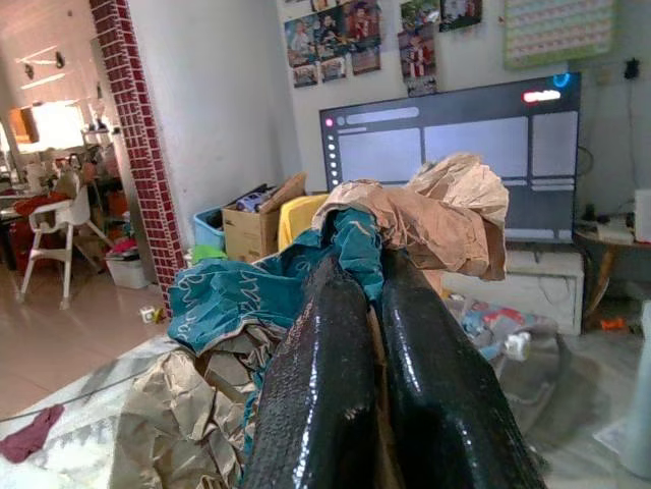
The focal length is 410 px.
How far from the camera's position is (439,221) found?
113 mm

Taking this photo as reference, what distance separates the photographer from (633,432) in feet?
3.34

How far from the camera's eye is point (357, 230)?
0.293ft

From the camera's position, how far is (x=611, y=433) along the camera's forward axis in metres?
1.14

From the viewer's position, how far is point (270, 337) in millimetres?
104

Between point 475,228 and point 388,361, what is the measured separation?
0.226ft

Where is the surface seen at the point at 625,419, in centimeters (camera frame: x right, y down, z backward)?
(87.4, 52.6, -117.6)

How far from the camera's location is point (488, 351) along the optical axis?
1.09 meters

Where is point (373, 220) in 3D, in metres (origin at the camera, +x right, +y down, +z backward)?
(0.012, -0.004, -0.097)

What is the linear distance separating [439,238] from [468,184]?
35mm

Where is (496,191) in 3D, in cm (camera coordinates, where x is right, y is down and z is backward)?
(5.5, -1.4, -12.9)

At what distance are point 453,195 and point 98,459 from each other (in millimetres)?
1561

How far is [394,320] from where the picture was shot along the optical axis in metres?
0.07

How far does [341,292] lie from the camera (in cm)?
7.1

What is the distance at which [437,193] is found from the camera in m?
0.14

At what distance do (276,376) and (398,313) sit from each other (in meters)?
0.02

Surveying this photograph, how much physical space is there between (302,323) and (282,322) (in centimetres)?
4.0

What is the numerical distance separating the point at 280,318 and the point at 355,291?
0.127 feet
